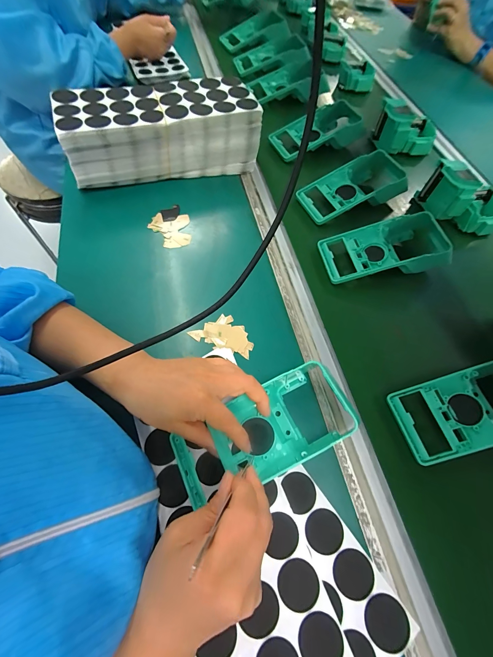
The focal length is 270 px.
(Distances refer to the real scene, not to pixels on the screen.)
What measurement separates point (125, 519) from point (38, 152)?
2.781ft

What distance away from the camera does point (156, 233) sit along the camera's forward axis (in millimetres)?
429

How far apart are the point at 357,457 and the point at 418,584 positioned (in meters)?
0.12

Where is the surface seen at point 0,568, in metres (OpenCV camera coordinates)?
(-0.137, 0.135, 0.153)

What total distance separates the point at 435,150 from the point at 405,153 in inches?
3.80

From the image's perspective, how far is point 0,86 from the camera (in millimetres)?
534

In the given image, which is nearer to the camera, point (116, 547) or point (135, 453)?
point (116, 547)

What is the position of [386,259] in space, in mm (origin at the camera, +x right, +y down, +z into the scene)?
(209, -104, 411)

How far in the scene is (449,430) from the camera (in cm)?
30.7

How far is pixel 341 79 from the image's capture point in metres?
0.70

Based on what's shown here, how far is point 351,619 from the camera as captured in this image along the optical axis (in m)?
0.23

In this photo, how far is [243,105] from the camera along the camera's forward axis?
0.43 metres

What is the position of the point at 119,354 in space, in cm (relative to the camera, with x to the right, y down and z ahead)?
(-9.5, 2.0, 20.6)

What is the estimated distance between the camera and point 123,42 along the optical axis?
0.61m

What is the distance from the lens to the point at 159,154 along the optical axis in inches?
17.39

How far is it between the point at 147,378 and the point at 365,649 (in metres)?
0.28

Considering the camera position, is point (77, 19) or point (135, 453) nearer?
point (135, 453)

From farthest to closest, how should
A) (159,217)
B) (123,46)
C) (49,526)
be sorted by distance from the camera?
(123,46), (159,217), (49,526)

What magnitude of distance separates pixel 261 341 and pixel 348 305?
14.5cm

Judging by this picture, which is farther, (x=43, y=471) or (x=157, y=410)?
(x=157, y=410)

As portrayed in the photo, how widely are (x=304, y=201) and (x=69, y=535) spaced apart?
1.684ft

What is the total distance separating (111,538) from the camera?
0.650 ft

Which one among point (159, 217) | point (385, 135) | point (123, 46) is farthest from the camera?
point (123, 46)
